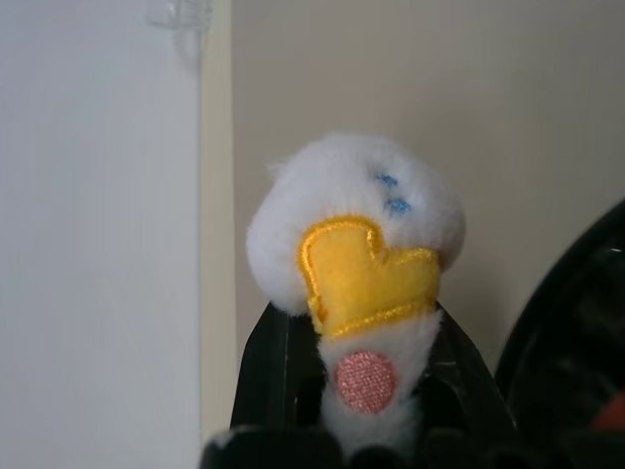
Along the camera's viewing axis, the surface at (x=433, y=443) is 0.054 metres out.
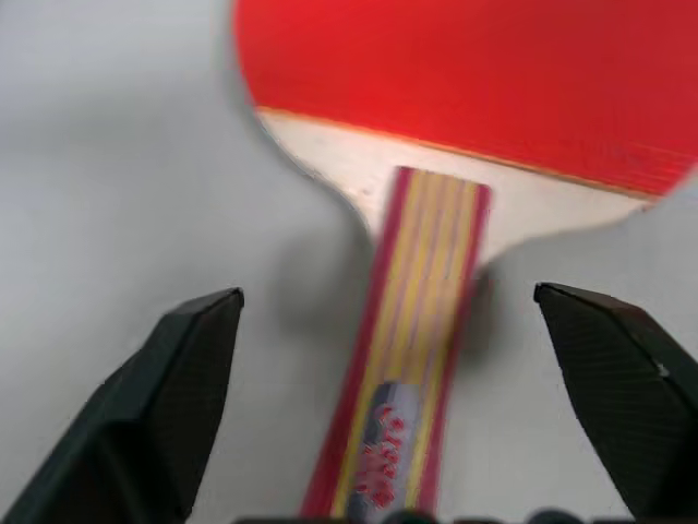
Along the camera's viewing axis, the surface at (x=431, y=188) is 0.115 metres out.
